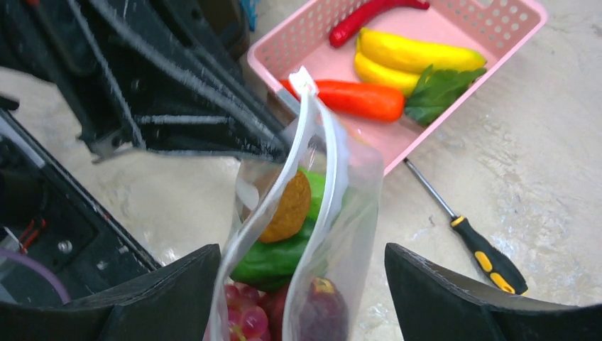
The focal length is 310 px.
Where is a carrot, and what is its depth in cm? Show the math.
Position in the image: (355, 100)
Opposite edges: (355, 116), (362, 83)
Size in pixels = √((362 - 355)² + (116 - 83)²) = 34 px
Actual size ≈ 4.1 cm
Depth = focal length × actual size / size in pixels = 310 × 4.1 / 34 = 37.4 cm
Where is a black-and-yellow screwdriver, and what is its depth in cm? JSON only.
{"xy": [490, 263], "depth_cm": 33.9}
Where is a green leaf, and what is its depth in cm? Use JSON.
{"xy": [444, 89], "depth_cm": 36.1}
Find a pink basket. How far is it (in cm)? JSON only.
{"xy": [292, 35], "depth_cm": 38.5}
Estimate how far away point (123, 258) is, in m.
0.377
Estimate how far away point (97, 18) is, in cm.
12.8
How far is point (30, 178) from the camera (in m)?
0.386
